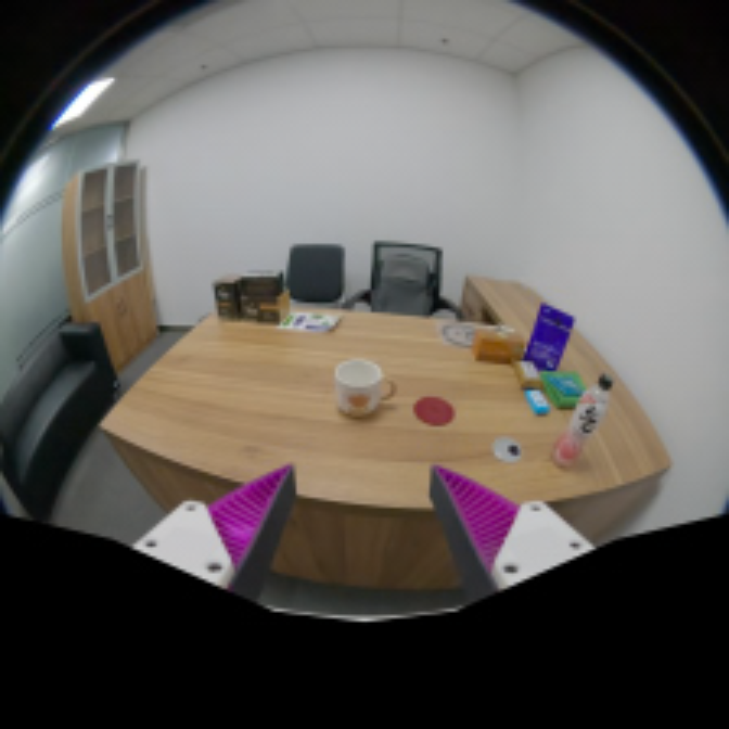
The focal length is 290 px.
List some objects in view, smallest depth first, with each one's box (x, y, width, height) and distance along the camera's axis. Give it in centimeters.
pink plastic bottle: [553, 374, 59, 95], 37.5 cm
red round coaster: [413, 397, 43, 29], 59.9 cm
white mug: [335, 361, 62, 56], 60.6 cm
small blue box: [524, 391, 26, 26], 61.1 cm
green packet: [540, 371, 46, 39], 62.5 cm
purple box: [524, 303, 49, 68], 70.9 cm
orange box: [472, 325, 52, 39], 74.9 cm
dark brown box: [238, 270, 45, 29], 85.4 cm
dark brown box: [212, 273, 29, 46], 87.8 cm
dark brown box: [241, 290, 49, 32], 89.8 cm
black office chair: [345, 241, 117, 78], 151.5 cm
black office chair: [286, 244, 59, 65], 178.3 cm

